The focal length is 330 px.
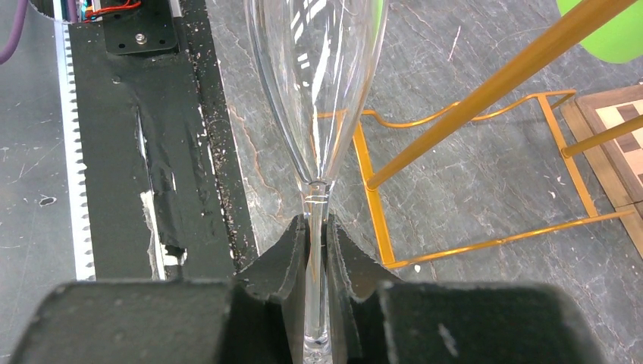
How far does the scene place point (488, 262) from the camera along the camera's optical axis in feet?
1.135

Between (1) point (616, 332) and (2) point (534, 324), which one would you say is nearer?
(2) point (534, 324)

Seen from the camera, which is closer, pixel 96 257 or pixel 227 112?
pixel 96 257

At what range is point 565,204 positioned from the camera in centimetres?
38.7

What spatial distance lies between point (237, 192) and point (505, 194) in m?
0.301

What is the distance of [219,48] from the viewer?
1.227 ft

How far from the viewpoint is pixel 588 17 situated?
10.1 cm

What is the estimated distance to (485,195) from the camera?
1.220 ft

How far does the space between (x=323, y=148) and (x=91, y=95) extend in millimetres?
319

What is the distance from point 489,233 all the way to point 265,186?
247 millimetres

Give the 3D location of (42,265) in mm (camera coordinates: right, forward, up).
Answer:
(-232, 271, -68)

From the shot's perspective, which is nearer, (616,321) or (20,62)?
(20,62)

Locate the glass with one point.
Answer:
(318,76)

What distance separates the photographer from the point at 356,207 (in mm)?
340

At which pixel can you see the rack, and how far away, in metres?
[485,97], 0.146 metres

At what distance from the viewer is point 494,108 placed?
0.417 m

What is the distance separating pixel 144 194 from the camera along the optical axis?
30.3cm

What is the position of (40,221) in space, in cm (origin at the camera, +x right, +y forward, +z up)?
(-24.2, 28.1, -3.3)

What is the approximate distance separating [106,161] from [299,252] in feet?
0.947
